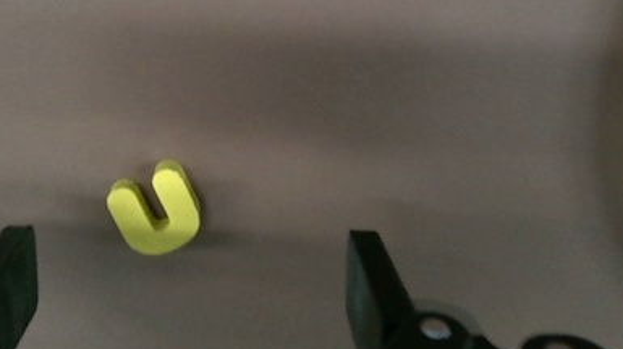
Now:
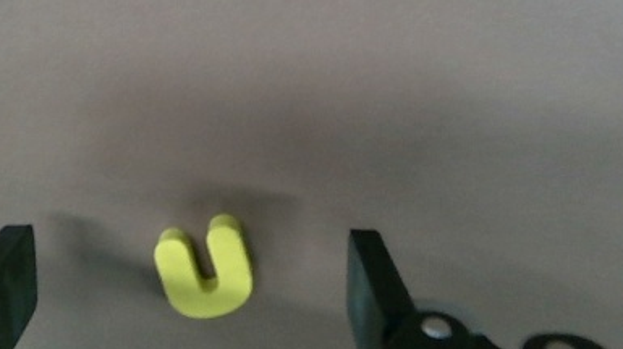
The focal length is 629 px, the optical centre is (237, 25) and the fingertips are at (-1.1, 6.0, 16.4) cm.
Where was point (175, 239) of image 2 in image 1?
[125, 188]
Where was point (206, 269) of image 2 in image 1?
[157, 211]
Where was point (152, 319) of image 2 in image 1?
[115, 259]
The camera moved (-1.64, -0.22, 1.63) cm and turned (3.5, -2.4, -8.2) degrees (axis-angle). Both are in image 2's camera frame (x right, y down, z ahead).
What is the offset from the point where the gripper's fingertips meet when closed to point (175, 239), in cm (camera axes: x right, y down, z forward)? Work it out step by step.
Same point in image 1: (125, 188)
Lens distortion: small
Corrected for the turn = (125, 188) rotated by (-3.5, 2.4, 8.2) degrees = (125, 212)
Disparity in x = 125 − 175 = -50 px
Pixels from centre = 125 − 237 = -112 px
Depth = (focal length × move right − pixels from centre × move ahead) / disparity = (629 × (-1.64) − (-112) × 1.63) / (-50) = (-1031.56 − (-182.56)) / (-50) = -849 / (-50) = 17.0 cm
Right of the camera = (x − centre x) × depth / focal length = (175 − 237) × 17.0 / 629 = -1.7 cm
Down from the camera = (y − centre y) × depth / focal length = (239 − 25) × 17.0 / 629 = 5.8 cm
From the fingertips = (right, down, depth) − fingertips = (-1.7, 5.8, 17.0) − (-1.1, 6.0, 16.4) = (-0.6, -0.2, 0.6) cm
Would the fingertips close on that exact spot? maybe
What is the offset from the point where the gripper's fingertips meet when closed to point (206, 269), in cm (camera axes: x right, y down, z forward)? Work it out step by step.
Same point in image 1: (157, 211)
Lens distortion: small
Corrected for the turn = (157, 211) rotated by (-3.5, 2.4, 8.2) degrees = (153, 241)
Disparity in x = 153 − 206 = -53 px
Pixels from centre = 153 − 237 = -84 px
Depth = (focal length × move right − pixels from centre × move ahead) / disparity = (629 × (-1.64) − (-84) × 1.63) / (-53) = (-1031.56 − (-136.92)) / (-53) = -894.64 / (-53) = 16.9 cm
Right of the camera = (x − centre x) × depth / focal length = (206 − 237) × 16.9 / 629 = -0.8 cm
Down from the camera = (y − centre y) × depth / focal length = (269 − 25) × 16.9 / 629 = 6.6 cm
From the fingertips = (right, down, depth) − fingertips = (-0.8, 6.6, 16.9) − (-1.1, 6.0, 16.4) = (0.3, 0.6, 0.5) cm
Would the fingertips close on that exact spot? yes
